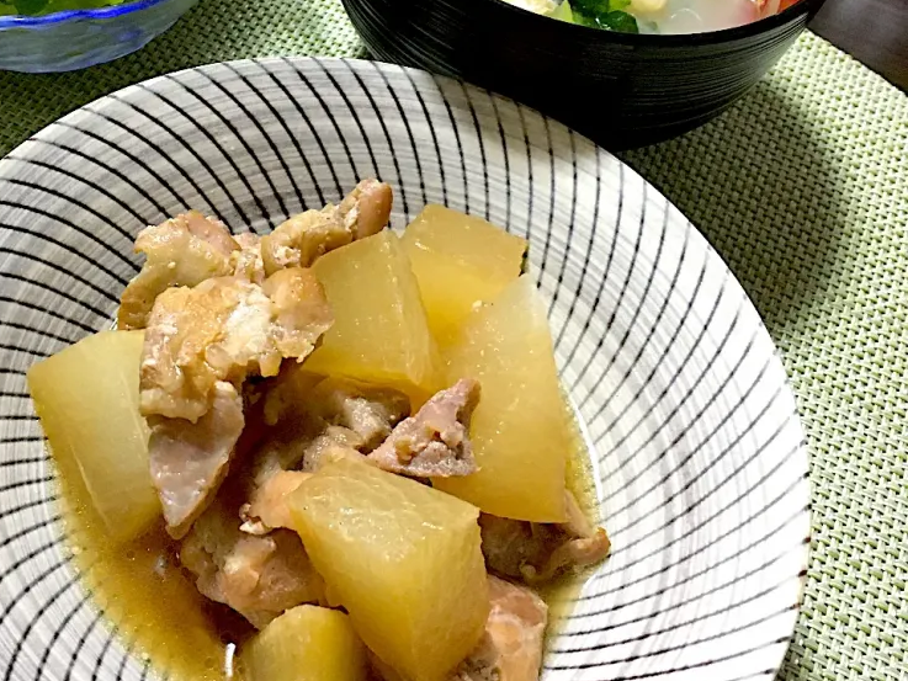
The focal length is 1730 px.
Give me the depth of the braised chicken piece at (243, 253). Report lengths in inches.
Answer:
About 14.5 inches from the camera.
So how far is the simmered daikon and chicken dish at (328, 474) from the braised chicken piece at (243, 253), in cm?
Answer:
I get 5.9 centimetres.
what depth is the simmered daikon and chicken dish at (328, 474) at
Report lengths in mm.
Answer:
The simmered daikon and chicken dish at (328, 474) sits about 330 millimetres away.
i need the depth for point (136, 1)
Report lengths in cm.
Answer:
I'd say 41.1 centimetres.
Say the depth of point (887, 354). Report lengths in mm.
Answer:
419 millimetres or so.
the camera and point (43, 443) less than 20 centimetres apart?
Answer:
no
